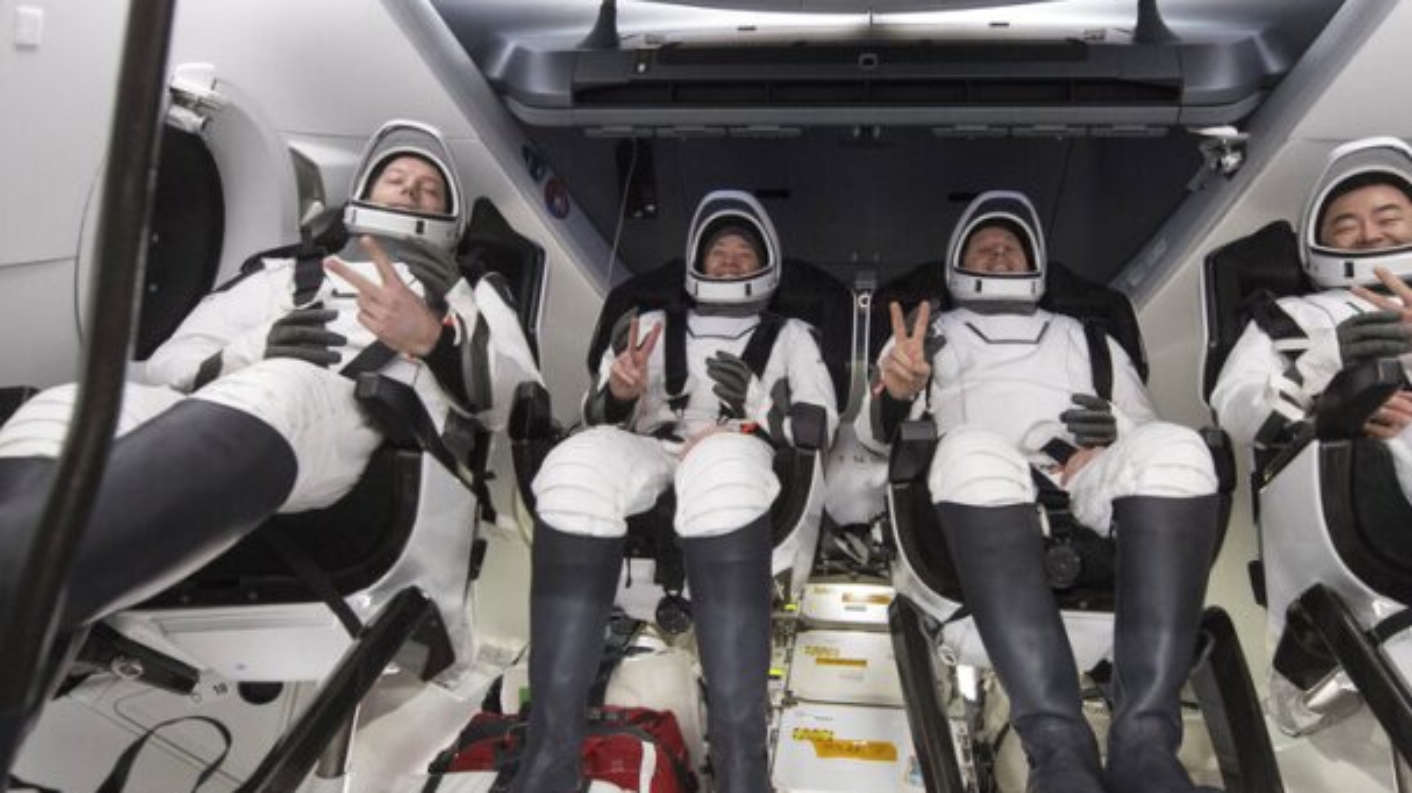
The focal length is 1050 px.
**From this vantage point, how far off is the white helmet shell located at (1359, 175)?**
2.13m from the camera.

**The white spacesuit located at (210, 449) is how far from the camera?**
About 1.46m from the camera.

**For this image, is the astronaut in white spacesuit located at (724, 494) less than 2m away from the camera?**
yes

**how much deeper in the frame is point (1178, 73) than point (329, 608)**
Point (1178, 73) is farther by 0.71m.

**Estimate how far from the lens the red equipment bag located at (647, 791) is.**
It's roughly 1.81m from the lens.

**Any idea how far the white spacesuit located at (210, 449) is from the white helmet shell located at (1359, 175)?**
Best guess: 2.14m.

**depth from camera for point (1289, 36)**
2.45m.

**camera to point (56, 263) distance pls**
I'd say 1.82m.

